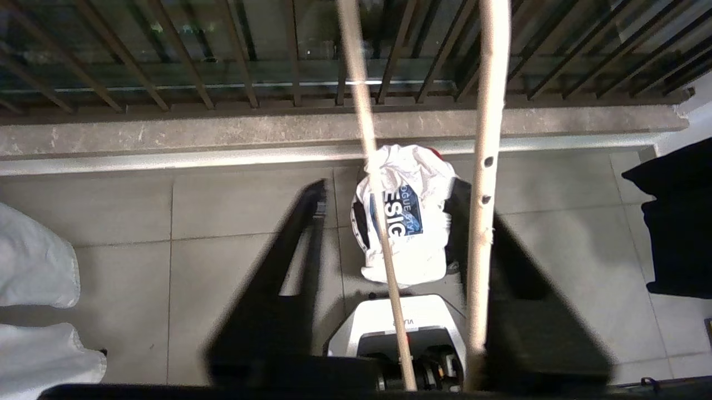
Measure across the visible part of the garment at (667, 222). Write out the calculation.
Real size ~ 33.2 cm
Edge pixels: (667, 155), (667, 294)
Size in pixels = 294 - 155 = 139 px
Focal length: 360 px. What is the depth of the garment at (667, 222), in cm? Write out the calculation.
Depth = focal length * real size / size in pixels = 360 * 33.2 / 139 = 86.0 cm
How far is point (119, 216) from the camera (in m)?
1.284
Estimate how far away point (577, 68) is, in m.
1.063
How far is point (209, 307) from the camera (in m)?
1.257
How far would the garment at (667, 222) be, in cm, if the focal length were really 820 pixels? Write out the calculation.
Depth = focal length * real size / size in pixels = 820 * 33.2 / 139 = 195.9 cm
